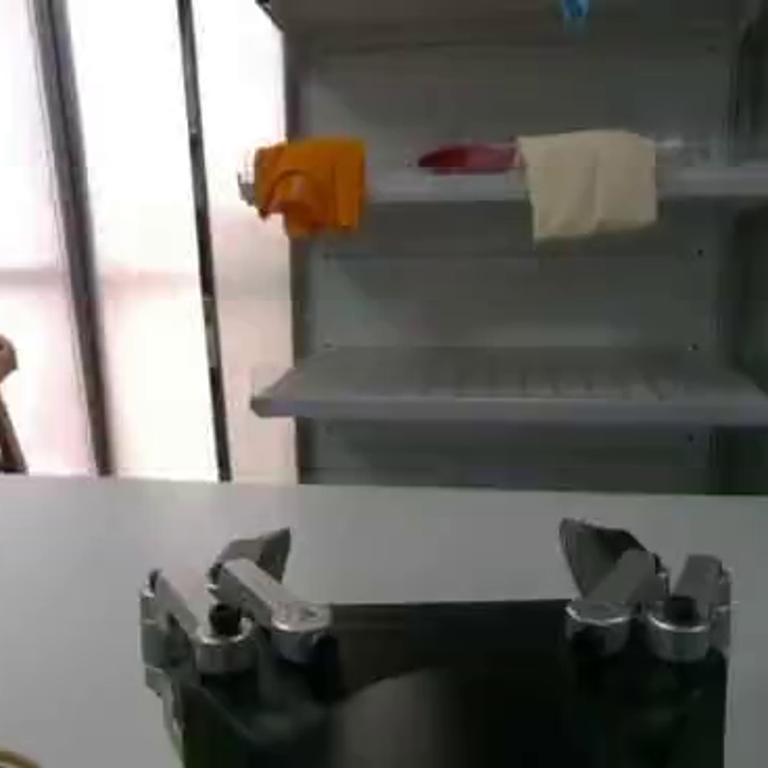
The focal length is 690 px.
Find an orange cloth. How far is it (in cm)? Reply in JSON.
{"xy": [309, 172], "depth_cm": 110.0}
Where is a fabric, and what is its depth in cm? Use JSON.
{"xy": [587, 165], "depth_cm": 105.3}
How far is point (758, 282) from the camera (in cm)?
131.1
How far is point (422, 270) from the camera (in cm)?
148.8
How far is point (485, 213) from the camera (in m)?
1.44
